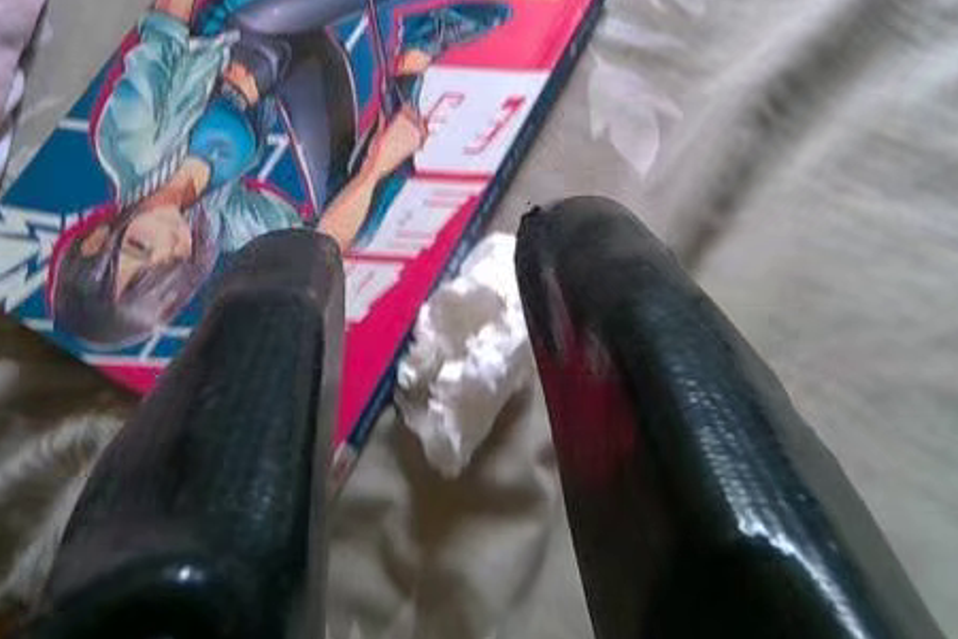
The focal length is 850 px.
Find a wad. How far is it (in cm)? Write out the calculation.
Position in the image: (460, 343)
Edge pixels: (419, 311), (523, 389)
Size in pixels = √((523 - 419)² + (389 - 311)²) = 130 px
Real size ≈ 3.6 cm
Distance = focal length · real size / size in pixels = 850 · 3.6 / 130 = 23.5 cm
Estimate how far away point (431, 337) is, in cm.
23.7
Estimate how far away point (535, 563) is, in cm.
22.8
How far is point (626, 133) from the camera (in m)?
0.27
